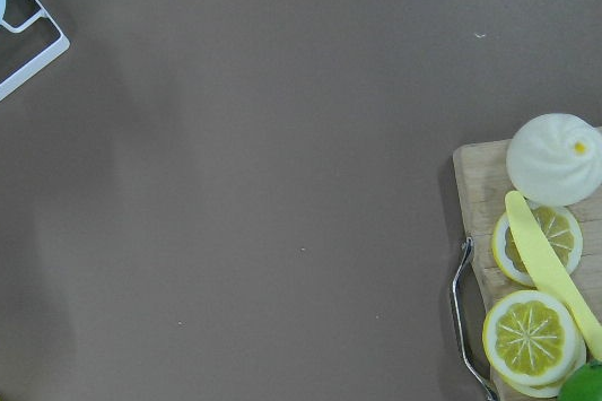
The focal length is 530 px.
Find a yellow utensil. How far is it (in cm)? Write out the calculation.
Location: (544, 260)
Edge pixels: (536, 287), (565, 269)
Size in the image = √((565 − 536)² + (287 − 269)²) = 34 px
Real size ≈ 2.1 cm
Depth = focal length × real size / size in the image = 530 × 2.1 / 34 = 32.7 cm
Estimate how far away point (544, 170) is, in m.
0.319
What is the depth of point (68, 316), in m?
0.370
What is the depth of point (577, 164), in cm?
31.2
